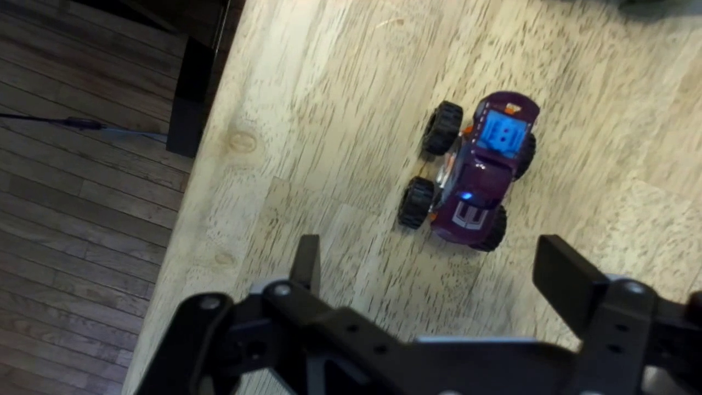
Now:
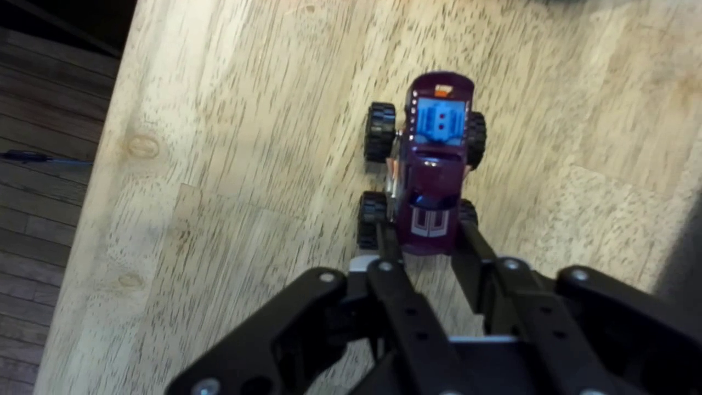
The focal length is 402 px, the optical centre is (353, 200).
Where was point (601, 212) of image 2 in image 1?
[658, 224]
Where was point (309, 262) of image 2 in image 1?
[380, 253]
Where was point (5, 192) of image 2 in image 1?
[62, 156]
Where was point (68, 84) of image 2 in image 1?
[122, 56]
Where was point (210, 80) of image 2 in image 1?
[305, 85]
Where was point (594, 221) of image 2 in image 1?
[651, 233]
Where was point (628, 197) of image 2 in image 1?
[686, 213]
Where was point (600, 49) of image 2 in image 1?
[674, 69]
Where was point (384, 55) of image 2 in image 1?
[464, 68]
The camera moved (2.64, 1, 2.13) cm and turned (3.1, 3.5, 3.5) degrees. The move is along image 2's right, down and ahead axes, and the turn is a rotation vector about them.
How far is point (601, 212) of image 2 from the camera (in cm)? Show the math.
Match in image 1: (658, 224)
Lens distortion: small
With the camera's turn undone = (658, 224) rotated by (-3.1, -3.5, -3.5) degrees = (623, 227)
Disparity in x = 623 − 601 = 22 px
Pixels from centre = 623 − 353 = 270 px
Depth = (focal length × move right − pixels from centre × move ahead) / disparity = (402 × 2.64 − 270 × 2.13) / 22 = (1061.28 − 575.1) / 22 = 486.18 / 22 = 22.1 cm
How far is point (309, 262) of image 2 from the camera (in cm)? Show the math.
Match in image 1: (380, 253)
Lens distortion: small
With the camera's turn undone = (380, 253) rotated by (-3.1, -3.5, -3.5) degrees = (359, 274)
Disparity in x = 359 − 309 = 50 px
Pixels from centre = 359 − 353 = 6 px
Depth = (focal length × move right − pixels from centre × move ahead) / disparity = (402 × 2.64 − 6 × 2.13) / 50 = (1061.28 − 12.78) / 50 = 1048.5 / 50 = 21.0 cm
